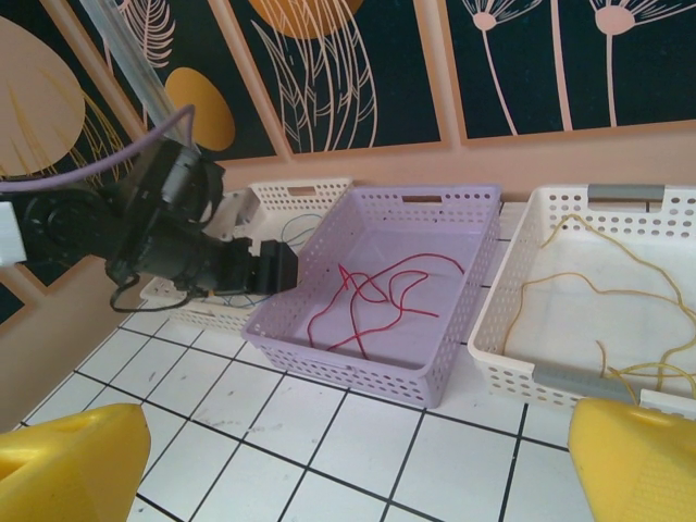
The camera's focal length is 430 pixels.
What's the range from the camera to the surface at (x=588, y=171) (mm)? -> 628 millimetres
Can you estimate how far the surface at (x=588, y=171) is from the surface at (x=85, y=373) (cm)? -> 86.3 centimetres
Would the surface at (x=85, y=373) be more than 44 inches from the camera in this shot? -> Nope
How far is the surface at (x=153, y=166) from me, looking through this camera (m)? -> 0.364 metres
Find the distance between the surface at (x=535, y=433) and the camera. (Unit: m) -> 0.417 metres
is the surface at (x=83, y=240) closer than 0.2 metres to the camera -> Nope
